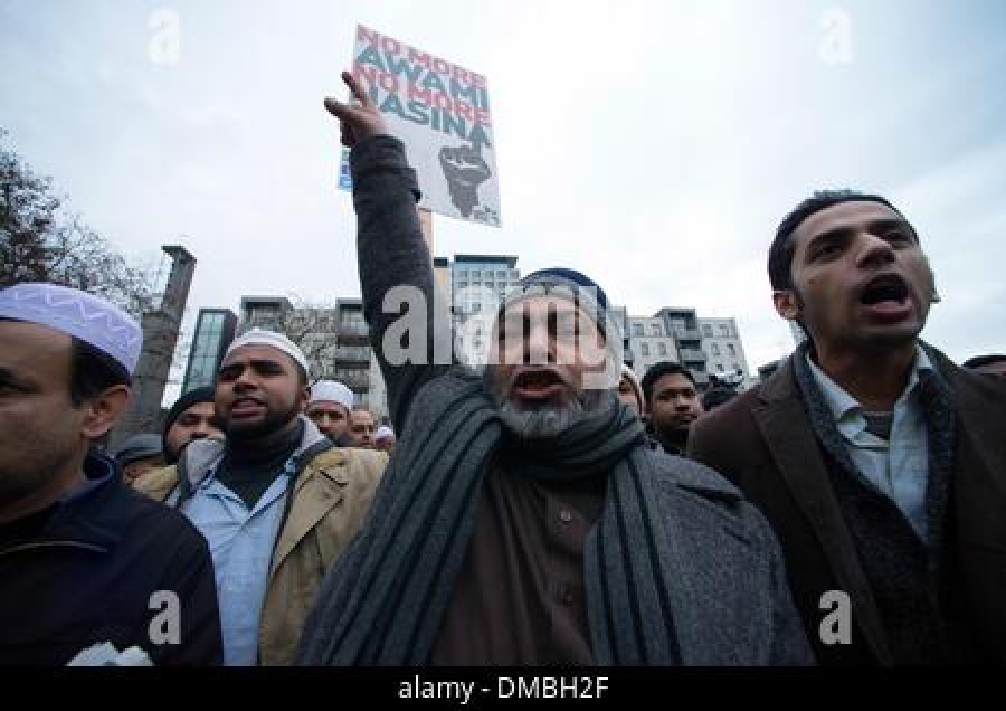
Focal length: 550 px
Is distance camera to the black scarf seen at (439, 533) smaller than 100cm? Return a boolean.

True

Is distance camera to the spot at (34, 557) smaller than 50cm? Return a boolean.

False

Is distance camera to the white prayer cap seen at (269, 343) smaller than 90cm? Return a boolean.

False

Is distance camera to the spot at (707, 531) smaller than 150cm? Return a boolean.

True

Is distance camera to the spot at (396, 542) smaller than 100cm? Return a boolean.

True

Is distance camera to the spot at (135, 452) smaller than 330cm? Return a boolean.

True

